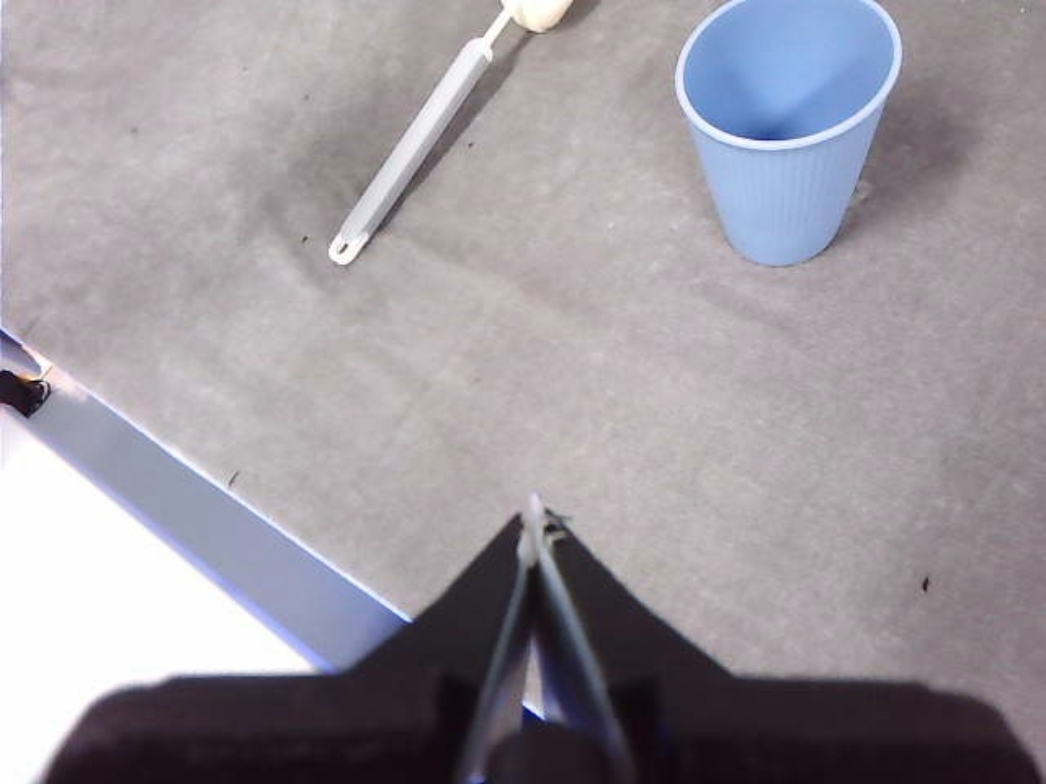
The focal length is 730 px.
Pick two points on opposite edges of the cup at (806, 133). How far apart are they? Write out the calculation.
Actual span ≈ 6.9 cm
Endpoints: (690, 133), (875, 133)
Span in pixels = 875 − 690 = 185 px
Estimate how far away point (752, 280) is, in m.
0.376
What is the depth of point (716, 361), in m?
0.365
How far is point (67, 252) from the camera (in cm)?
52.5
